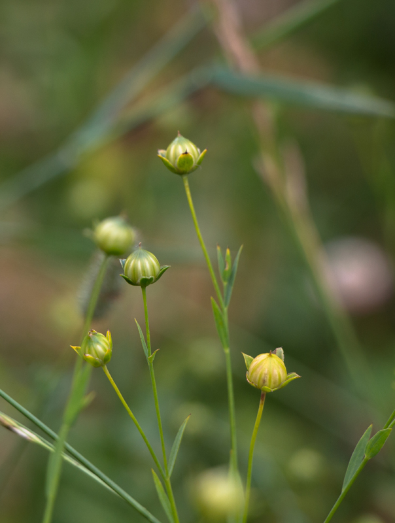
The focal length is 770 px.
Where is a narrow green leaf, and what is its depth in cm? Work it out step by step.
Pixel: (356, 457)
Edges: (342, 491), (371, 425)
Apparent size = sqrt((371 - 342)^2 + (491 - 425)^2) = 72 px
Actual size ≈ 1.3 cm
Depth = focal length * actual size / apparent size = 770 * 1.3 / 72 = 13.9 cm
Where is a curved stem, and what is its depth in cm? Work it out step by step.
Pixel: (224, 314)
Edges: (185, 175), (237, 468)
Apparent size = sqrt((237 - 185)^2 + (468 - 175)^2) = 298 px
Actual size ≈ 5.6 cm
Depth = focal length * actual size / apparent size = 770 * 5.6 / 298 = 14.5 cm
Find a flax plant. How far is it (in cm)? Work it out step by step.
Pixel: (186, 165)
Edges: (178, 131), (236, 474)
Apparent size = sqrt((236 - 178)^2 + (474 - 131)^2) = 348 px
Actual size ≈ 6.7 cm
Depth = focal length * actual size / apparent size = 770 * 6.7 / 348 = 14.8 cm
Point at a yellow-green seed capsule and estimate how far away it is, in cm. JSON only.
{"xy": [268, 371], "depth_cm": 13.7}
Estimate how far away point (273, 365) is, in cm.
13.7
